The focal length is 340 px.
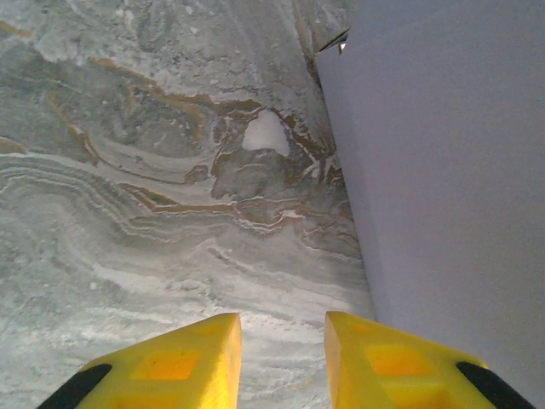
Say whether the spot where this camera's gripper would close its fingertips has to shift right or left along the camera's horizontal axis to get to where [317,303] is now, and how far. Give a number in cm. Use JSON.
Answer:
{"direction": "right", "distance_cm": 1.9}

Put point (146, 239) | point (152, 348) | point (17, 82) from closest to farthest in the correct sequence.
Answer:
point (152, 348), point (17, 82), point (146, 239)

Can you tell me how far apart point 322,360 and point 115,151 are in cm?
14.1

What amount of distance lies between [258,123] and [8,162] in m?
0.088

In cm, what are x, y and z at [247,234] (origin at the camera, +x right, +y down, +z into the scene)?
(-1.3, 1.3, 14.6)

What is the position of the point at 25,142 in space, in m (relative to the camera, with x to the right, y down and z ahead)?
(-0.082, -0.020, 0.108)

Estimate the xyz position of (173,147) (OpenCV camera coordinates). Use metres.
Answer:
(-0.039, -0.022, 0.127)

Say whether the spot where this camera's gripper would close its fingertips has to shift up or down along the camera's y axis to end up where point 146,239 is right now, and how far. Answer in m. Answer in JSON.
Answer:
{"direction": "up", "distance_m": 0.022}

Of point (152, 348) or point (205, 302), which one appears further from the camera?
point (205, 302)

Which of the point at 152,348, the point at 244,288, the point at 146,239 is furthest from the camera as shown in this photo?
the point at 244,288

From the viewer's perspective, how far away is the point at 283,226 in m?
0.152

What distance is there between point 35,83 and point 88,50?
0.066 ft

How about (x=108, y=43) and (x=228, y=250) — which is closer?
(x=108, y=43)

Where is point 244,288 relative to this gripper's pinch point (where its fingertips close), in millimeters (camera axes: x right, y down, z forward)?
(-16, 2, 57)

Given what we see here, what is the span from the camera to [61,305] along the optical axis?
0.121m

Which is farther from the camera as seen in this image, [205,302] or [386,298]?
[386,298]

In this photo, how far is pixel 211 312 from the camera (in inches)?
5.71

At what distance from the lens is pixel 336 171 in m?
0.159

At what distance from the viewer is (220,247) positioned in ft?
0.465

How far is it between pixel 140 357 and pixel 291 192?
9.8 centimetres

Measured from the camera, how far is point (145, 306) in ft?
0.436

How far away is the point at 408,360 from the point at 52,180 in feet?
0.395

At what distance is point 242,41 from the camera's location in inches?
5.16

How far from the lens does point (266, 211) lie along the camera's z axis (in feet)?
0.484

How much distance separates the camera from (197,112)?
0.129m

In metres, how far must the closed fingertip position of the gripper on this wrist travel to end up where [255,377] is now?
0.083

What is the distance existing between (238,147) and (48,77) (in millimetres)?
68
